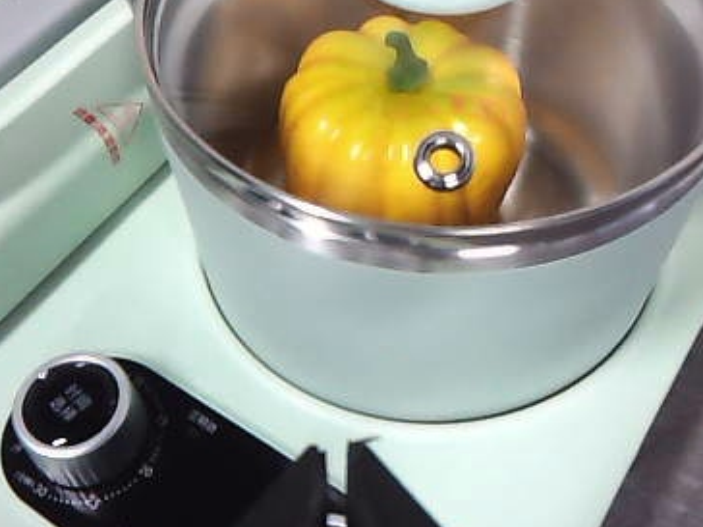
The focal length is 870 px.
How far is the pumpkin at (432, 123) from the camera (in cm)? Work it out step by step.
True size ≈ 7.7 cm
Edge pixels: (281, 101), (526, 137)
Size in the image = √((526 - 281)² + (137 - 101)²) = 248 px
Depth = focal length × true size / size in the image = 870 × 7.7 / 248 = 27.0 cm
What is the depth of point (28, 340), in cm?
28.0
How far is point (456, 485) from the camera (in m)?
0.247
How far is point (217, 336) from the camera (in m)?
0.279
